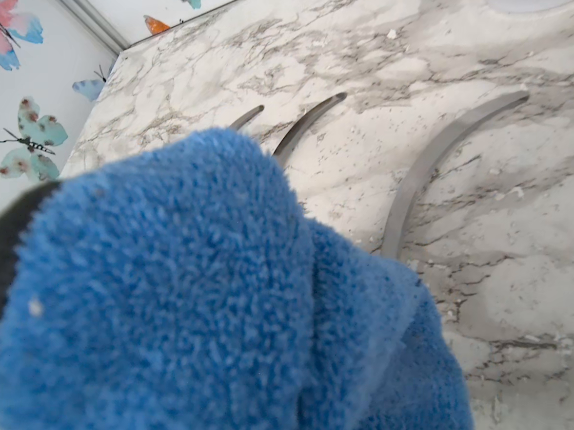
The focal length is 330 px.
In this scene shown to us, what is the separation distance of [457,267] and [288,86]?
0.842 ft

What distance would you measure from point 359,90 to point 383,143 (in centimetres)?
6.8

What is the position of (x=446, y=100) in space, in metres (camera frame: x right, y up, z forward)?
(0.128, 0.085, 0.278)

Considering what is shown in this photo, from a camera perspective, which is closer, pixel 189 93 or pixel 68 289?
pixel 68 289

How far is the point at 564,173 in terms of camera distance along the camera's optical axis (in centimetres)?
21.6

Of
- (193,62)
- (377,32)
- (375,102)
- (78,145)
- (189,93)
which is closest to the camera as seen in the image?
(375,102)

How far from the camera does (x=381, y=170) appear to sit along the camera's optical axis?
27.9 centimetres

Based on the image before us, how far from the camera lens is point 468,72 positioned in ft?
0.918

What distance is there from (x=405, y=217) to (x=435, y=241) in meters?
0.026

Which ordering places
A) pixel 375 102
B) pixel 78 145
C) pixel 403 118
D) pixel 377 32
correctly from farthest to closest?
pixel 78 145 → pixel 377 32 → pixel 375 102 → pixel 403 118

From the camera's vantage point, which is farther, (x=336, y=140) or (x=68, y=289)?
(x=336, y=140)

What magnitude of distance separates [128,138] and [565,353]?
0.561 m

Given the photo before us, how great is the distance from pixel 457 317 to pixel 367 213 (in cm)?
9.6

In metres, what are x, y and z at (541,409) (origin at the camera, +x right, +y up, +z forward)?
(0.133, -0.095, 0.172)

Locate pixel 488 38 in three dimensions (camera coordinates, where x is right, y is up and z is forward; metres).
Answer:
(0.162, 0.132, 0.284)

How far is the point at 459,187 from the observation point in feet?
0.796

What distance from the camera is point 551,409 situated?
0.559ft

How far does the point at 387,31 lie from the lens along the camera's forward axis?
0.342 metres

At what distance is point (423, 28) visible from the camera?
12.72 inches

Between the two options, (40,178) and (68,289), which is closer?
(68,289)

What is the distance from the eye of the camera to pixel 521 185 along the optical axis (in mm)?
224

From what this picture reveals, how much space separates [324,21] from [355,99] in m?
0.131

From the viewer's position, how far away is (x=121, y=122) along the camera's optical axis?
56.1 centimetres
